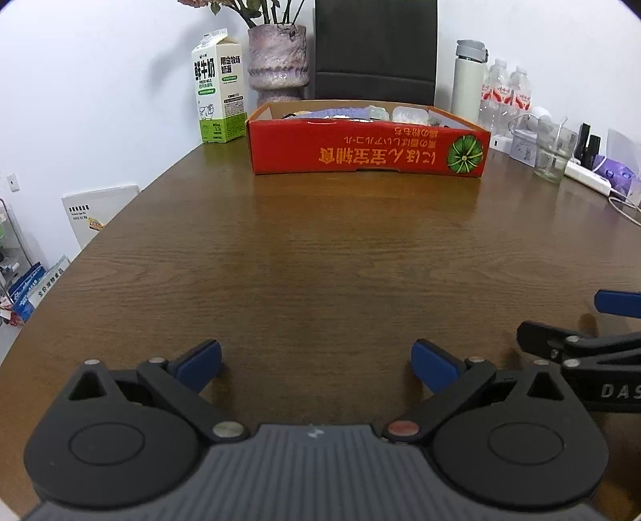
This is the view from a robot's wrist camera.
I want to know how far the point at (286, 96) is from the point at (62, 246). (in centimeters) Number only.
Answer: 119.6
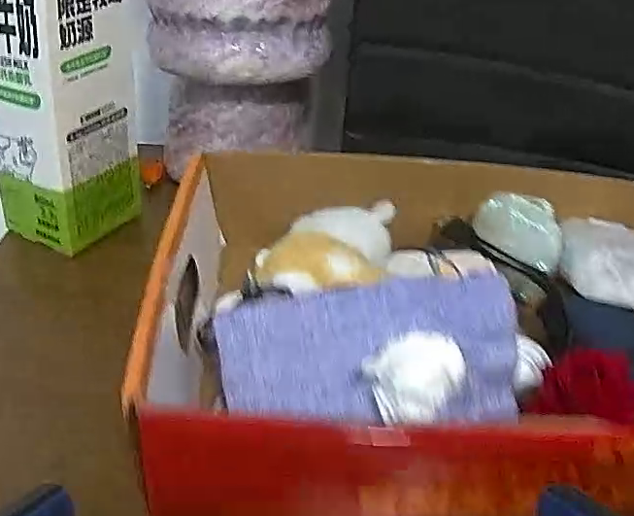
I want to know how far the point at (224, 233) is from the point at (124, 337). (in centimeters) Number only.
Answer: 10.7
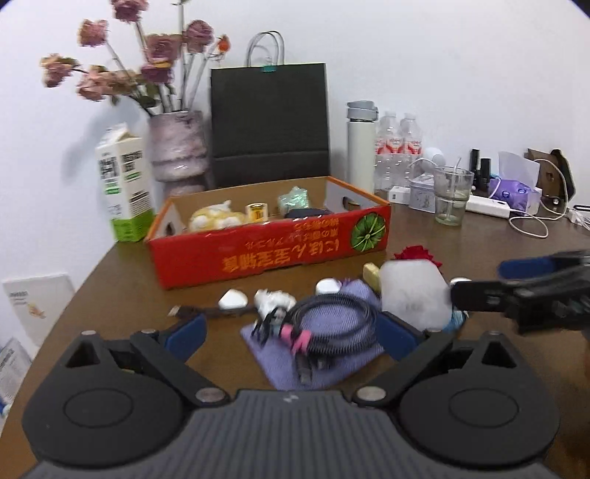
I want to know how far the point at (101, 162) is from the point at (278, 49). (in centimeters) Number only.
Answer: 48.7
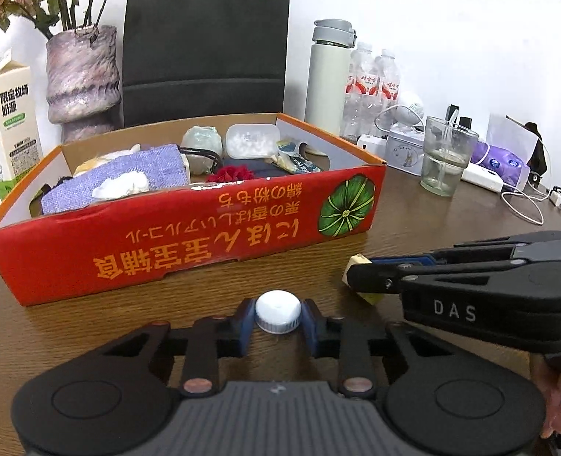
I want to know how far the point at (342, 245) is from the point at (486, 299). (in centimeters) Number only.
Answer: 17.0
